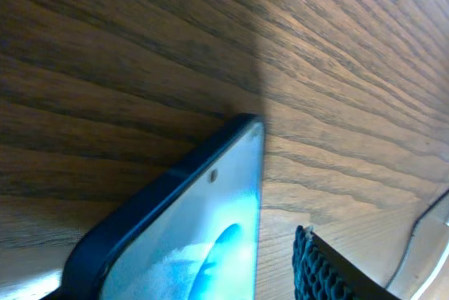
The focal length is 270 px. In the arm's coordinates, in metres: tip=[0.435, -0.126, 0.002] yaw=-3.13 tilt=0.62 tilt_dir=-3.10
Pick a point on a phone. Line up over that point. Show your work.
Phone: at (170, 249)
Spot straight below the gripper: (223, 245)
Gap right in the image ≈ -0.022 m
Gap up in the image ≈ 0.014 m
Image right, in the arm's axes = (cos(yaw), sin(yaw)) = (cos(-3.13), sin(-3.13)) = (-1.000, -0.012)
Image up, in the arm's axes = (-sin(yaw), cos(yaw)) = (0.012, -1.000)
Move = gap right × image right + gap up × image up = -0.022 × (-1.000, -0.012) + 0.014 × (0.012, -1.000) = (0.022, -0.014) m
New position = tip + move = (0.435, -0.126) + (0.022, -0.014) = (0.457, -0.140) m
Distance to move = √(0.022² + (-0.014)²) = 0.026 m
Lined up to begin with (within 0.02 m)? 0.026 ≥ 0.02, so no
